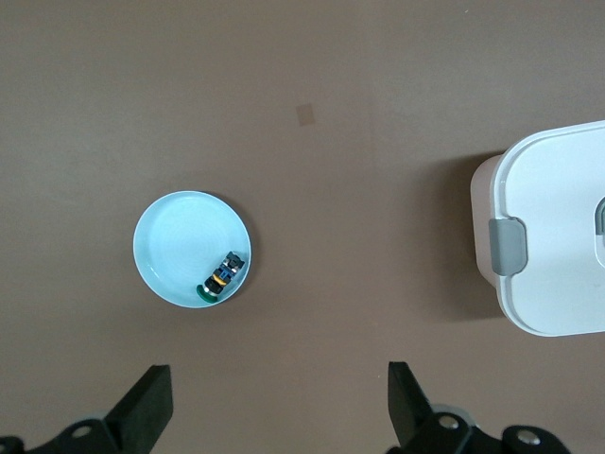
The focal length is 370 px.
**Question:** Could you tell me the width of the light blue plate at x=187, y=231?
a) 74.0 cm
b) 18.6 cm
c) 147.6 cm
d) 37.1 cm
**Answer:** b)

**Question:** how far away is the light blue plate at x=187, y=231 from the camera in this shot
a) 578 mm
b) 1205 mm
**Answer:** a)

